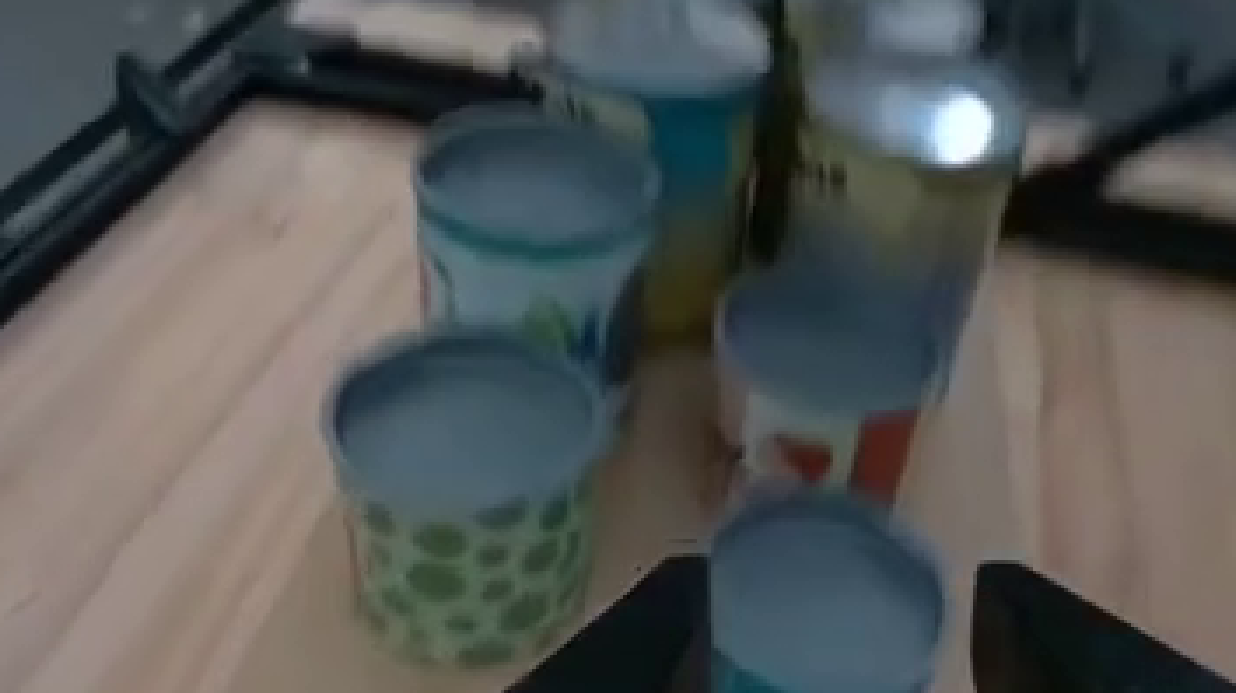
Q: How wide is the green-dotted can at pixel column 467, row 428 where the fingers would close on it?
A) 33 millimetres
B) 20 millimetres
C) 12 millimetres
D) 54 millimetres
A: D
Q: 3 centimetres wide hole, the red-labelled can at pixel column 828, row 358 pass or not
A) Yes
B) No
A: B
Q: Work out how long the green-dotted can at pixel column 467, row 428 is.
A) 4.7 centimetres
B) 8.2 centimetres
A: B
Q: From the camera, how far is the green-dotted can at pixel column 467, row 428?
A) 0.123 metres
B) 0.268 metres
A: B
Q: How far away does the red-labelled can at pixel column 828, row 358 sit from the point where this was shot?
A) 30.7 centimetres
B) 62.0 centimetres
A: A
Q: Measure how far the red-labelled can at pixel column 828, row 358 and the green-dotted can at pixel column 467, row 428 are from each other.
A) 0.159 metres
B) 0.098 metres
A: B
